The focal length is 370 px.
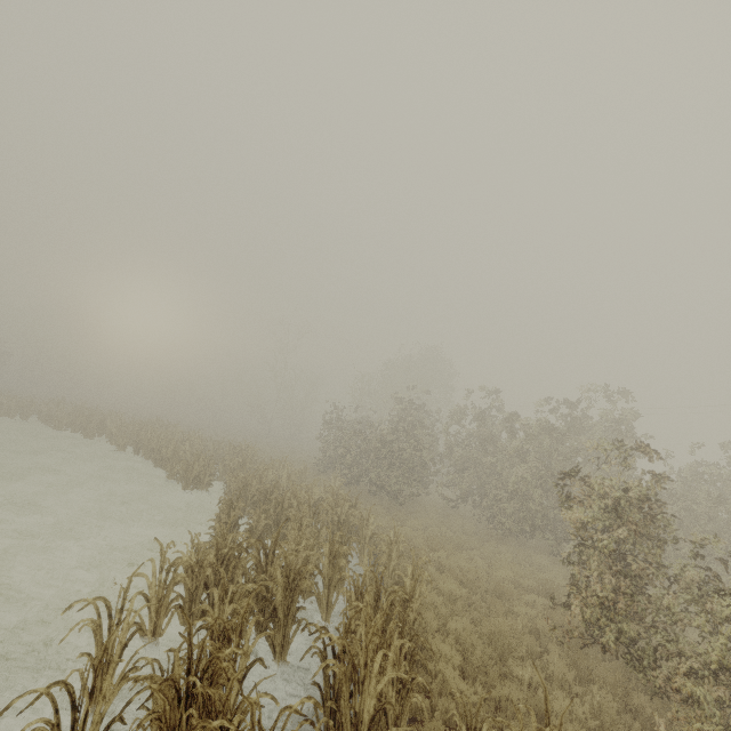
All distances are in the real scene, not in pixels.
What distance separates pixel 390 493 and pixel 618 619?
12638mm

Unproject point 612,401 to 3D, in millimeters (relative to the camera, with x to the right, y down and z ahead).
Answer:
(10746, 1563, 15883)

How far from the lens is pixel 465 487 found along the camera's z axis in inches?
717

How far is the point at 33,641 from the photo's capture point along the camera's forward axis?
20.5ft

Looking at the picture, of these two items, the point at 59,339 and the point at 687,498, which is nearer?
the point at 687,498

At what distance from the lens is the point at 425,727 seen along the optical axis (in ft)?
15.9

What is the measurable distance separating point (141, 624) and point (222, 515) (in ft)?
15.1

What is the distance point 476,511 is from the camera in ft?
67.1

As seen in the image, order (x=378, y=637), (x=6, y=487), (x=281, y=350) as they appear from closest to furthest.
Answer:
(x=378, y=637) < (x=6, y=487) < (x=281, y=350)

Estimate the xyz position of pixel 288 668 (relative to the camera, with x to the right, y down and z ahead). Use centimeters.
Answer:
(-130, 511, 616)

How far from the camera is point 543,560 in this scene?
12.9m

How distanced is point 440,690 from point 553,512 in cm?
1189

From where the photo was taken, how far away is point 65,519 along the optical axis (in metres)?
11.7

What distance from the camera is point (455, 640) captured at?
720 centimetres

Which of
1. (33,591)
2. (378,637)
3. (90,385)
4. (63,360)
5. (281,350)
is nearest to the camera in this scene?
(378,637)

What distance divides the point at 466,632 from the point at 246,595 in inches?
166

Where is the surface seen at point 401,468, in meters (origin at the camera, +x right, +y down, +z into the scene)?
(1.80, 5.18, 18.31)

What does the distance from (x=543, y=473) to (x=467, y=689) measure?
32.1 feet

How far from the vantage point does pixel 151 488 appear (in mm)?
16656

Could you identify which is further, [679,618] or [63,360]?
[63,360]

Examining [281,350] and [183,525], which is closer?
[183,525]

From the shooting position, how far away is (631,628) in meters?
6.34
